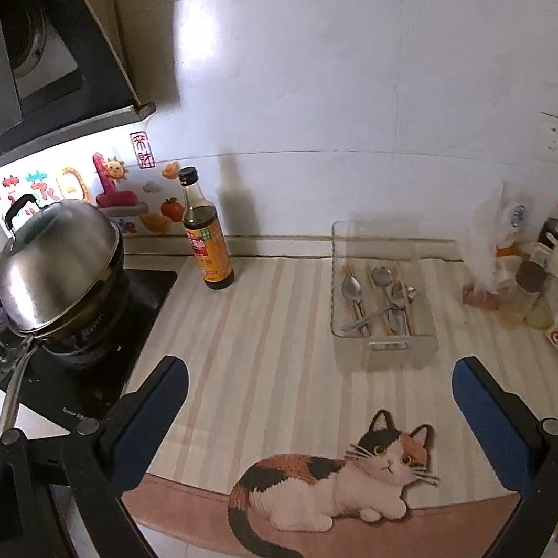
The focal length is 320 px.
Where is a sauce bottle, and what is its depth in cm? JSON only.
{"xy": [206, 236], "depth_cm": 52.1}
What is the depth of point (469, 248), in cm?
52.8
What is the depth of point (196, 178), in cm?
47.3
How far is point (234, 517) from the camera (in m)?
0.308
